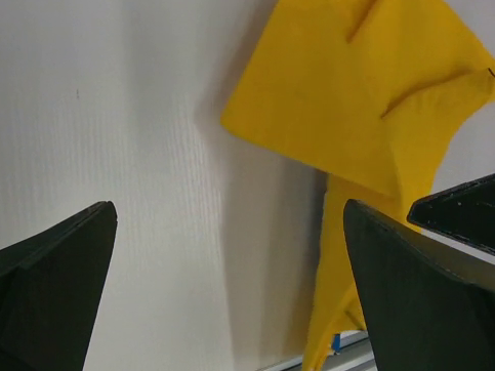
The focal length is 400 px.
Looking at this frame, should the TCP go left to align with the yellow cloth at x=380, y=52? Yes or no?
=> No
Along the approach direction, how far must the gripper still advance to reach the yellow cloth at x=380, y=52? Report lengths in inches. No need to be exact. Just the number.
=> 10
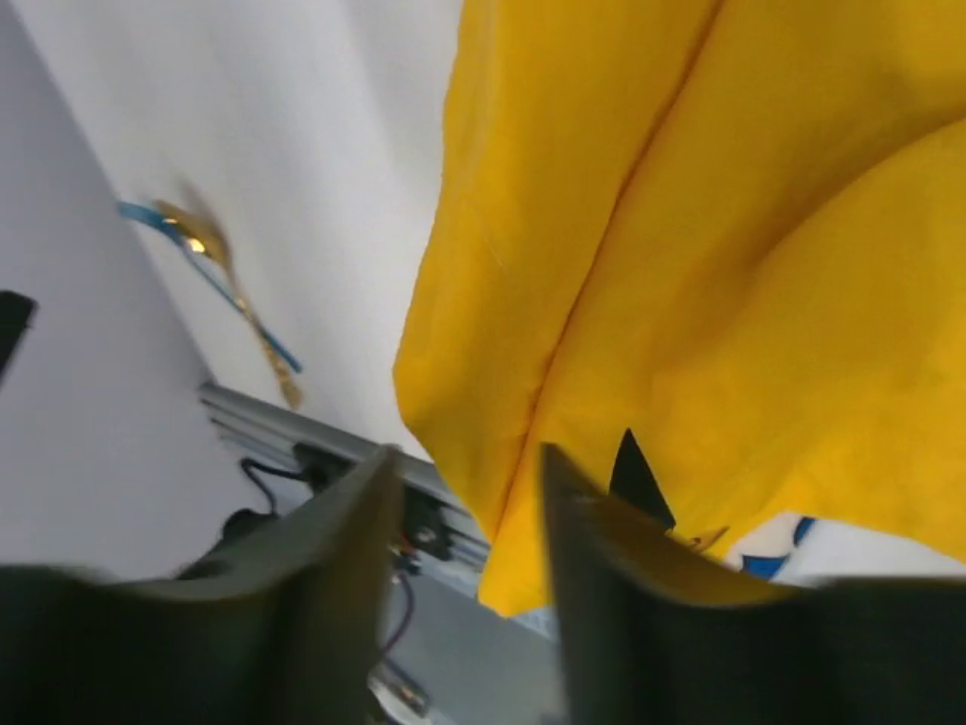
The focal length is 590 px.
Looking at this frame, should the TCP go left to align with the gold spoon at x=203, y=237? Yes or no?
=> Yes
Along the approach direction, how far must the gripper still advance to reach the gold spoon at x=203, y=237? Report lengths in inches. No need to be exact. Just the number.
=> 12
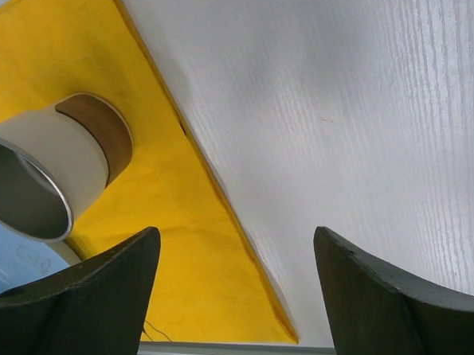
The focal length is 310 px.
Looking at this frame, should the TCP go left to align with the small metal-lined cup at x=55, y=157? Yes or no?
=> Yes
